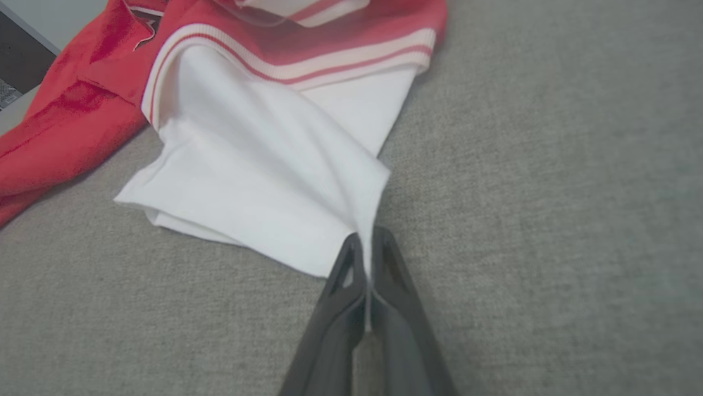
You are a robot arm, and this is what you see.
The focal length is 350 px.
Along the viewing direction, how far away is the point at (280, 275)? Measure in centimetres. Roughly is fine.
Depth: 11 centimetres.
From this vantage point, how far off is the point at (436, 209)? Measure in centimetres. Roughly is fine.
Estimated at 10 centimetres.
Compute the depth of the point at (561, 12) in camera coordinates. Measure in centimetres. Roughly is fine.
Roughly 12 centimetres from the viewpoint.
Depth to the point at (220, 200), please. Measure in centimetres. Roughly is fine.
Somewhere near 13 centimetres.
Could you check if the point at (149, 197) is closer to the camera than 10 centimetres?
no
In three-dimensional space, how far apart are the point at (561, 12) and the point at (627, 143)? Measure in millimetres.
It's about 62 millimetres.
